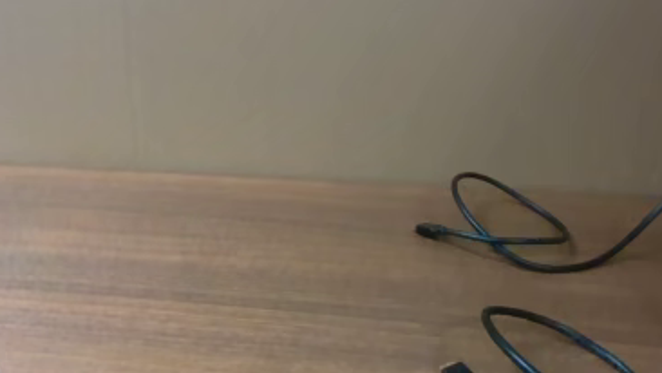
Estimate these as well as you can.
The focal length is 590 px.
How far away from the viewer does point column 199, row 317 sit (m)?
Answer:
approx. 0.413 meters
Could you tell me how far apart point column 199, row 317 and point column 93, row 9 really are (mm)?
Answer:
approx. 347 millimeters
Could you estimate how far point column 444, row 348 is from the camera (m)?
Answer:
approx. 0.399 meters
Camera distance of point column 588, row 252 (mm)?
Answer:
approx. 527 millimeters
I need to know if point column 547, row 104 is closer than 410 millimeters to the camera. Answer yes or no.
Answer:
no
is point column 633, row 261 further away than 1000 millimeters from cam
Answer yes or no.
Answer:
no
